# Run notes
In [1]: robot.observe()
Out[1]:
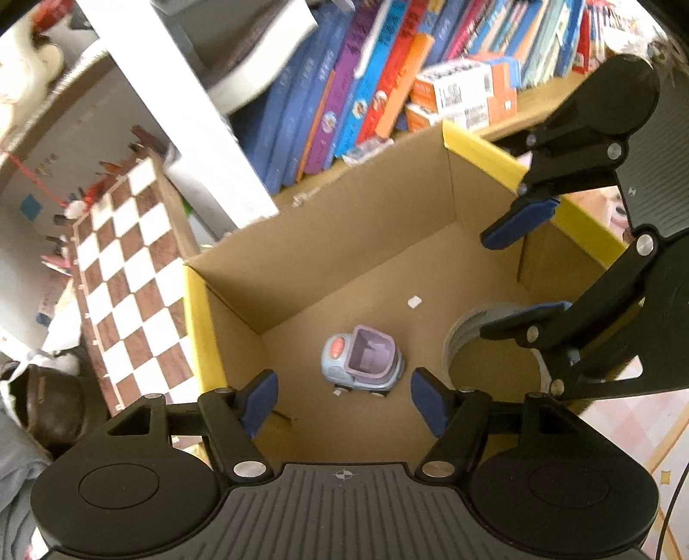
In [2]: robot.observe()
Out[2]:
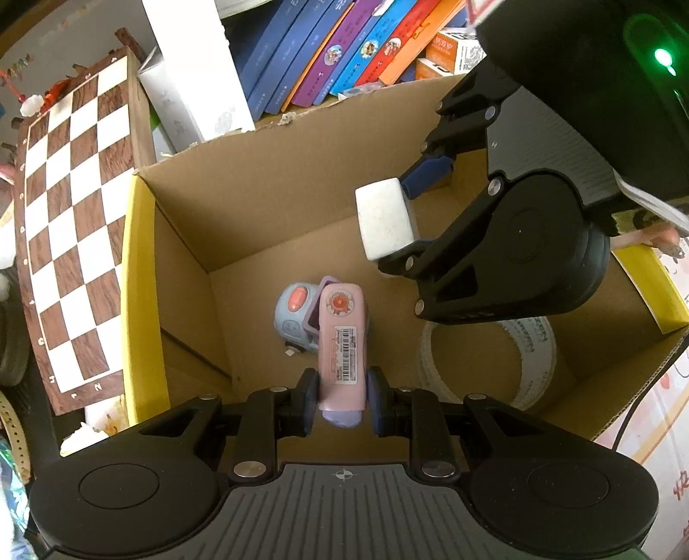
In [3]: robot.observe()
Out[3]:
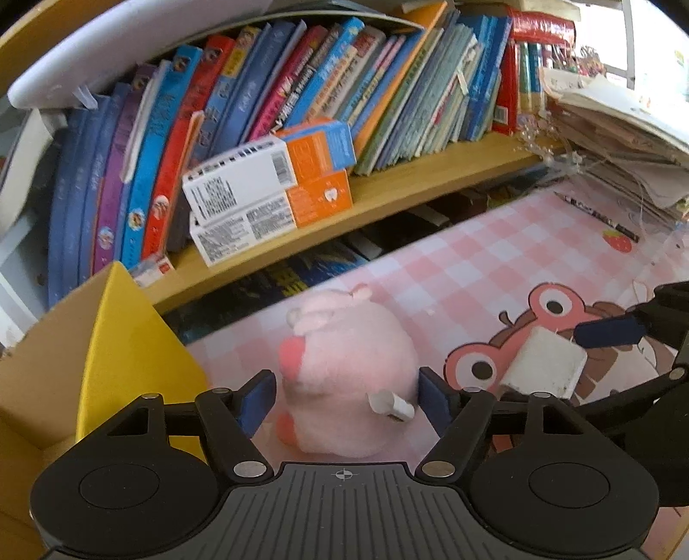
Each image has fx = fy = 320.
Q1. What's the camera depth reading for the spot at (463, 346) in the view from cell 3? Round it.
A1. About 8in.

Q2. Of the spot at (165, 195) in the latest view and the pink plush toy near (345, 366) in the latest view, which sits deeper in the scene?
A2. The spot at (165, 195) in the latest view.

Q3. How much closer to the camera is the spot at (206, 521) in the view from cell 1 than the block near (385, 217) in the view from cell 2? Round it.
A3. 6in.

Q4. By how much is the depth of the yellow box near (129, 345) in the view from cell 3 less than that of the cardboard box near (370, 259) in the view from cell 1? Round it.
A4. 6in.

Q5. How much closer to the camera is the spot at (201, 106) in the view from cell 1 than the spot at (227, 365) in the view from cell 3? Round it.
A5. 2in.

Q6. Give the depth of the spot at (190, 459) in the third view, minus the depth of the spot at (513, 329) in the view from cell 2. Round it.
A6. -6in.

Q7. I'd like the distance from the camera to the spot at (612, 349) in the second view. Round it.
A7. About 6in.

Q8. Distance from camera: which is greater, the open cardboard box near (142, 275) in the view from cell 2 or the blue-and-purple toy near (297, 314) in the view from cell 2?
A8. The blue-and-purple toy.

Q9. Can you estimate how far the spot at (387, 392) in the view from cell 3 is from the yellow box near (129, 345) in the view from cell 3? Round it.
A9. About 5in.

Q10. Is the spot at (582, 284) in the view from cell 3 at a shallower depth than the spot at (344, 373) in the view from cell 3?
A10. No.

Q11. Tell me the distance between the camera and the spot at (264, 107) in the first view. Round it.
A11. About 11in.

